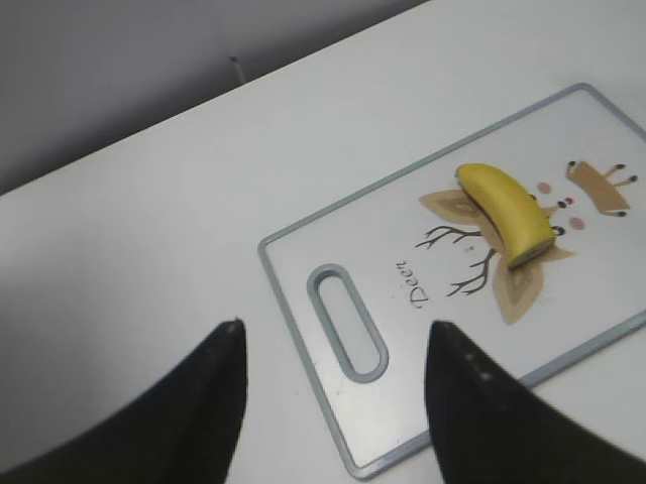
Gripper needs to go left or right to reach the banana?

right

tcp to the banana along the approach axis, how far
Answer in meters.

0.287 m

